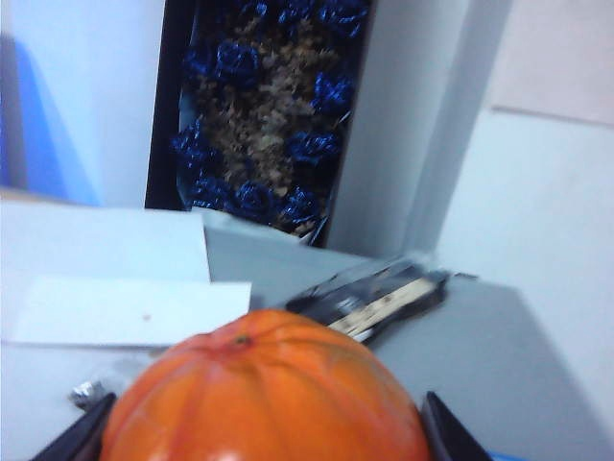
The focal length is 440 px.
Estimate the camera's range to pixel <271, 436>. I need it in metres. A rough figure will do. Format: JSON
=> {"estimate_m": 0.07}
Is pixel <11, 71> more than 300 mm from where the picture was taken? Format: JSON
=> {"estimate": true}
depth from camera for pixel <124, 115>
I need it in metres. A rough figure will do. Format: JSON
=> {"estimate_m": 0.64}
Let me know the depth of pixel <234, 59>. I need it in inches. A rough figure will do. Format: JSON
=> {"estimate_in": 19}
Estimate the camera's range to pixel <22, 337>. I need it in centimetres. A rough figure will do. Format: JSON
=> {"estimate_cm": 18}
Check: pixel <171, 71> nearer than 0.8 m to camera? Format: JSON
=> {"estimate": true}
